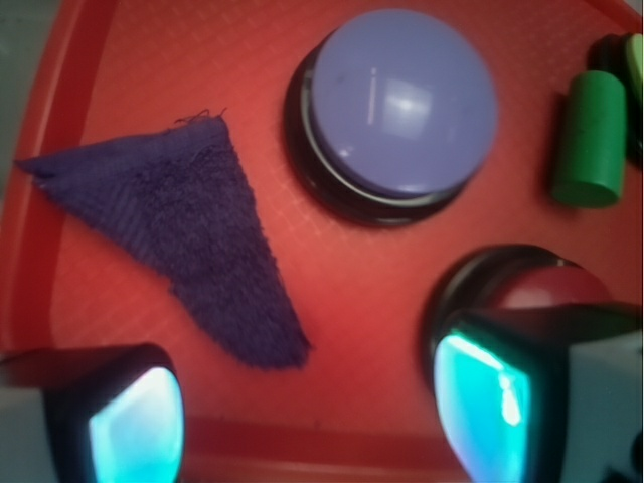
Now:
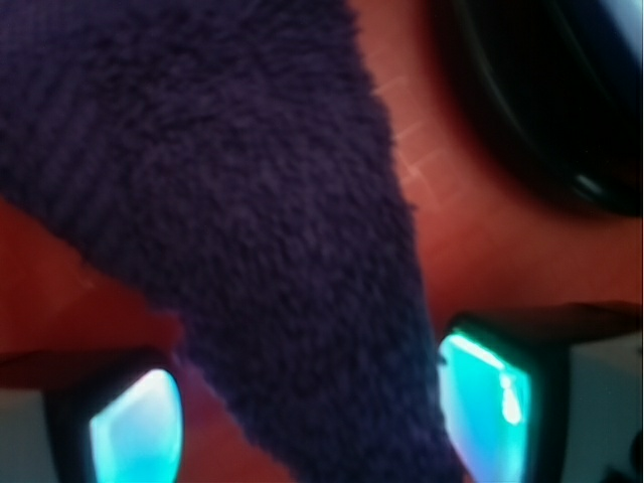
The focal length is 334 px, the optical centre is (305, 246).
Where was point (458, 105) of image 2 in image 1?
[300, 179]
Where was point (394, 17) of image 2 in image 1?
[269, 139]
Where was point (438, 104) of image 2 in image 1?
[292, 179]
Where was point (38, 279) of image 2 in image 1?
[105, 270]
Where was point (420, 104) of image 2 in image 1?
[283, 180]
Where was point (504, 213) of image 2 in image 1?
[330, 229]
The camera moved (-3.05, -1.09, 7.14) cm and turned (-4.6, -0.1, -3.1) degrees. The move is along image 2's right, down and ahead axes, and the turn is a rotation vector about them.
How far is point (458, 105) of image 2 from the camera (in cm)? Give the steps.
In image 1: (300, 179)
Lens distortion: small
Without the rotation = (300, 179) rotated by (4.6, 0.1, 3.1) degrees = (305, 150)
Parallax in x = 305 − 458 = -153 px
Pixels from centre = 305 − 305 = 0 px
Depth = (focal length × move right − pixels from centre × move ahead) / parallax = (334 × (-3.05) − 0 × 7.14) / (-153) = (-1018.7 − 0) / (-153) = -1018.7 / (-153) = 6.7 cm
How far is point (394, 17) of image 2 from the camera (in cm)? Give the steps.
In image 1: (269, 139)
Lens distortion: too large to triangulate
Depth ≈ 6.5 cm
